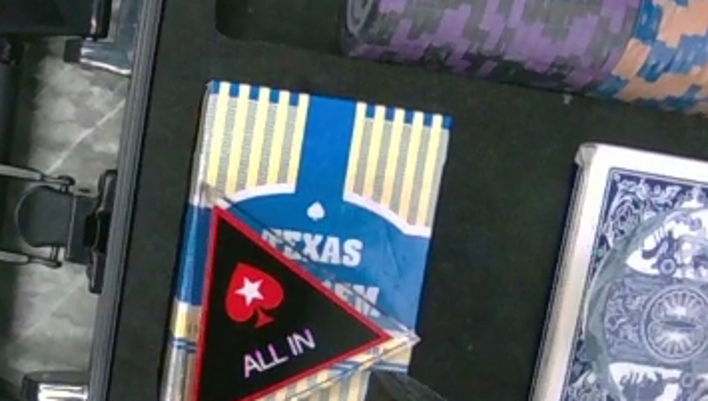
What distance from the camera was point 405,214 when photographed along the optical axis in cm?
23.7

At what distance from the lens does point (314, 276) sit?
8.82 inches

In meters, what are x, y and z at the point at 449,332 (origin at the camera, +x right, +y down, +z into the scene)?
(0.026, 0.037, 0.252)

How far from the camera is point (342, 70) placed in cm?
23.9

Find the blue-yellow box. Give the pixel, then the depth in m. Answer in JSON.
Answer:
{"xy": [320, 150], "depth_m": 0.230}

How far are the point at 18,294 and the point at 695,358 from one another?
0.662 feet

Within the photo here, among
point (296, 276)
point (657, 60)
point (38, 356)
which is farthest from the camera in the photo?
point (38, 356)

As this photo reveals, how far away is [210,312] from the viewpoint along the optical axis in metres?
0.216

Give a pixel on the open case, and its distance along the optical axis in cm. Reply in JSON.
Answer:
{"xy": [200, 20], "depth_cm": 22.7}

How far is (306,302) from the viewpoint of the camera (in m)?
0.223

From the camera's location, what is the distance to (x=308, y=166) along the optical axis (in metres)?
0.229

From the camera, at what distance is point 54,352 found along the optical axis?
0.888 feet

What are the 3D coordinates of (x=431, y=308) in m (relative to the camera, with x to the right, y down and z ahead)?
(0.021, 0.030, 0.250)

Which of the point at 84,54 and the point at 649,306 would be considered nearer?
the point at 84,54

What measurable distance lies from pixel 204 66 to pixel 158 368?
82 mm

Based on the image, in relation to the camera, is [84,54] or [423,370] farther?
[423,370]

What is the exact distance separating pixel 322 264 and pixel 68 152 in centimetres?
9.7

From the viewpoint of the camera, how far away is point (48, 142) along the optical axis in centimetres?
26.7

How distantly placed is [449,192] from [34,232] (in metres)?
0.117
